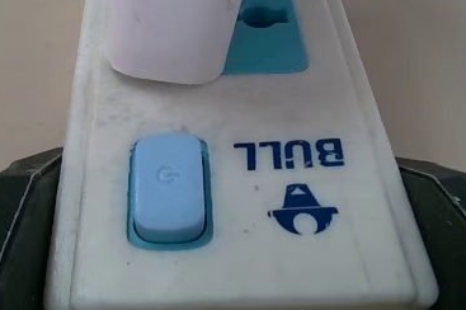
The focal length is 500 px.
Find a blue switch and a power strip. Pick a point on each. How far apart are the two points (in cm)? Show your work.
Blue switch: pixel (166, 187), depth ≈ 7.7 cm
Power strip: pixel (231, 184), depth ≈ 8.1 cm
Difference across the image ≈ 1.0 cm
Depth difference = 8.1 − 7.7 = 0.4 cm
Total distance = √(difference across the image² + depth difference²) = √(1.0² + 0.4²) = 1.1 cm
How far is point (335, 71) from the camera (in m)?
0.096
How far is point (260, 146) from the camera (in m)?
0.086
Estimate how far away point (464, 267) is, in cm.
6.7
